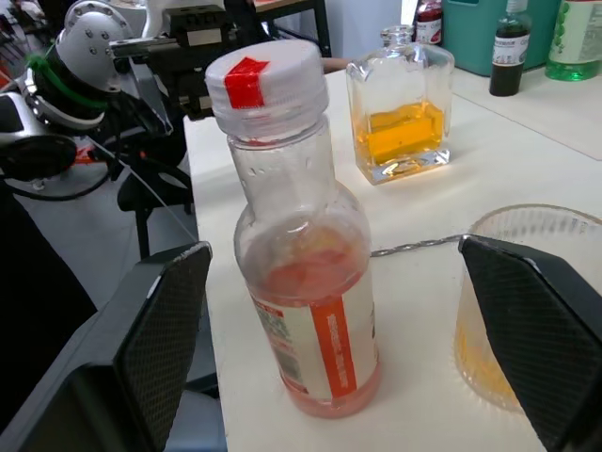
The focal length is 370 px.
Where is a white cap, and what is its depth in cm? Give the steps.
Location: (266, 87)
Edge pixels: (213, 101), (323, 77)
Size in the image = √((323 - 213)² + (101 - 77)²) = 113 px
Real size ≈ 3.6 cm
Distance = focal length · real size / size in the image = 370 · 3.6 / 113 = 11.8 cm
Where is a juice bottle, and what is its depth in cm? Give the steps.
Location: (302, 235)
Edge pixels: (234, 249), (362, 212)
Size in the image = √((362 - 234)² + (249 - 212)²) = 133 px
Real size ≈ 5.8 cm
Distance = focal length · real size / size in the image = 370 · 5.8 / 133 = 16.1 cm
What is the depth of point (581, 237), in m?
0.175
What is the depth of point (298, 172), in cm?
13.4
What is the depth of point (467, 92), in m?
0.525
